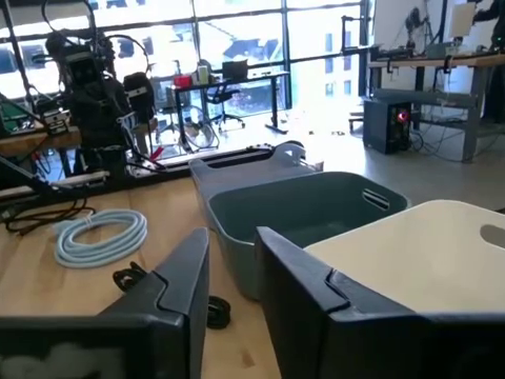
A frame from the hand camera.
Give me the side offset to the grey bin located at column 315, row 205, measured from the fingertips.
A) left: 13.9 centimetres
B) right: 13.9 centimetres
B)
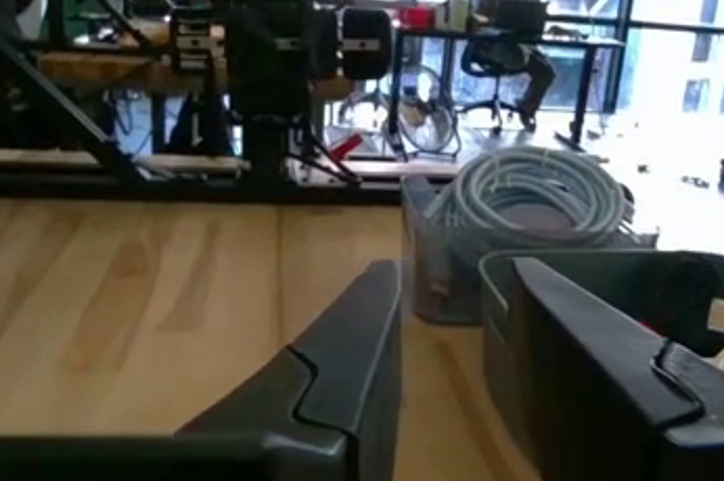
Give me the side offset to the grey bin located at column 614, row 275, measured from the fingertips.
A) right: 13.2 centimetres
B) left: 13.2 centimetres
A)
